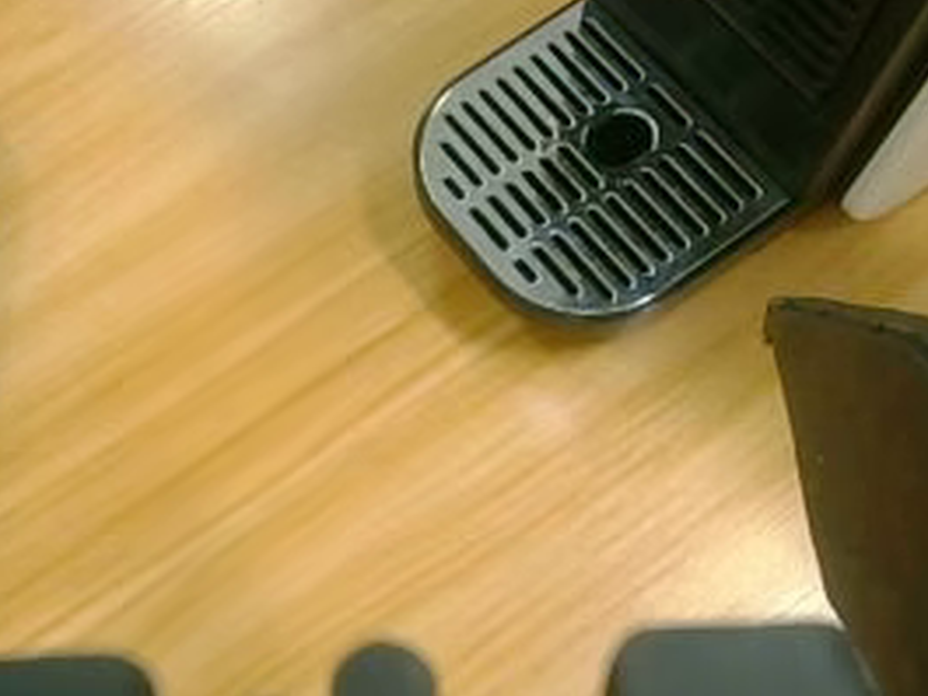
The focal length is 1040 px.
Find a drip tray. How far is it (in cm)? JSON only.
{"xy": [576, 173], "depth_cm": 27.3}
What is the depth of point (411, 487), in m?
0.272
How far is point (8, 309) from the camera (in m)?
0.293
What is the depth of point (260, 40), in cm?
32.0
